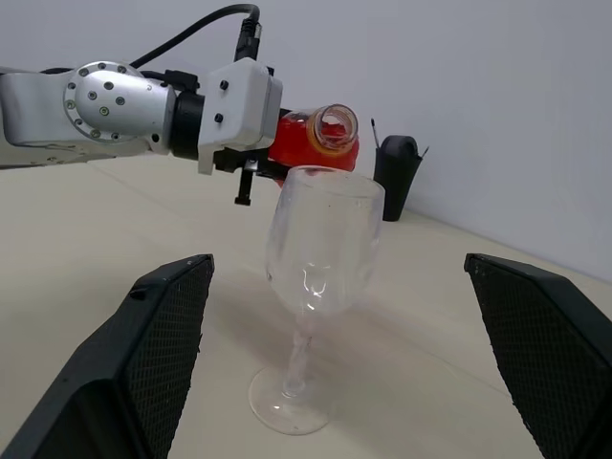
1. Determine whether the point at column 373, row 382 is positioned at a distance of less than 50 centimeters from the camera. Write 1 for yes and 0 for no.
1
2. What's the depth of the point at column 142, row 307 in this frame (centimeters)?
6.9 centimeters
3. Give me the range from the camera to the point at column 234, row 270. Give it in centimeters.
44.5 centimeters
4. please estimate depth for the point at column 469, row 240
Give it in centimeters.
65.1 centimeters
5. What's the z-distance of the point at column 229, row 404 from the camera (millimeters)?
278 millimeters
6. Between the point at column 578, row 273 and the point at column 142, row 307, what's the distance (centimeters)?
72.3 centimeters
